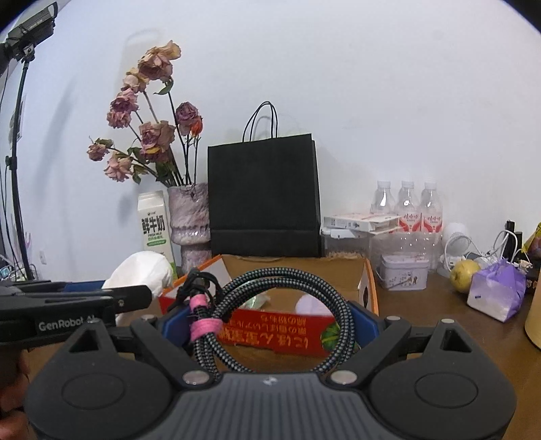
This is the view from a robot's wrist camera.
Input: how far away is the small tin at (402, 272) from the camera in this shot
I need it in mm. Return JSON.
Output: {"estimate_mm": 467}
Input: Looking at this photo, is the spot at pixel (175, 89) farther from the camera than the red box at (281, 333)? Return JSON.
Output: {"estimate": true}
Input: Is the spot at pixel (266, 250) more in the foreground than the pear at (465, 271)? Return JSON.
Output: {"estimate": false}
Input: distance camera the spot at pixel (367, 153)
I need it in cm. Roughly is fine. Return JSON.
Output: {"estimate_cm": 55}
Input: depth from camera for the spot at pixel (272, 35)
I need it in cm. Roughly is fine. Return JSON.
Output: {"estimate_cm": 52}
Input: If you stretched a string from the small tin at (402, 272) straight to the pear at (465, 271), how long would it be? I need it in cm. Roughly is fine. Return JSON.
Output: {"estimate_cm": 14}
